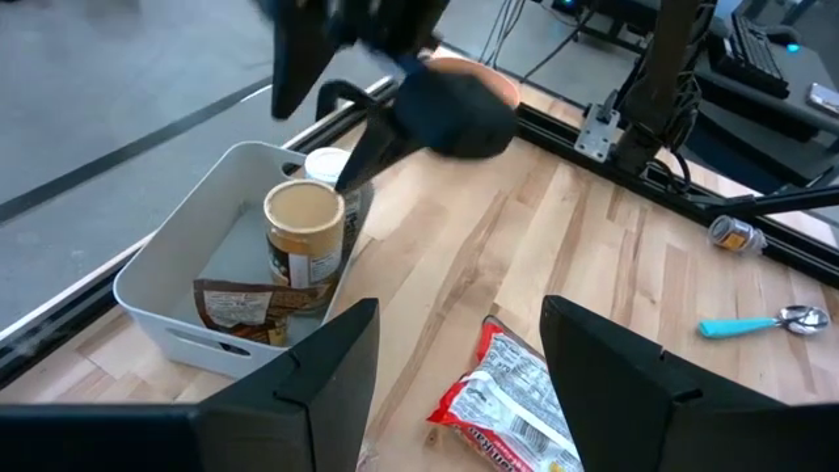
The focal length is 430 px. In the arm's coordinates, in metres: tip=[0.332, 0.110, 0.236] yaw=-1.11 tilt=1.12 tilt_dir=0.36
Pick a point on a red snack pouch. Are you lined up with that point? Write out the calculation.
Red snack pouch: pixel (517, 401)
Spot straight below the gripper: below the image
Offset right in the image ≈ 0.113 m
Offset up in the image ≈ 0.075 m
Image right, in the arm's axes = (cos(yaw), sin(yaw)) = (cos(-1.11), sin(-1.11)) = (0.445, -0.896)
Image up, in the arm's axes = (-sin(yaw), cos(yaw)) = (0.896, 0.445)
Move = offset right × image right + offset up × image up = 0.113 × (0.445, -0.896) + 0.075 × (0.896, 0.445) = (0.117, -0.068) m
Goal = tip + move = (0.332, 0.110) + (0.117, -0.068) = (0.449, 0.042) m
Distance to move = √(0.117² + (-0.068)²) = 0.135 m
Lined up (within 0.02 m)? 0.135 ≥ 0.02, so no
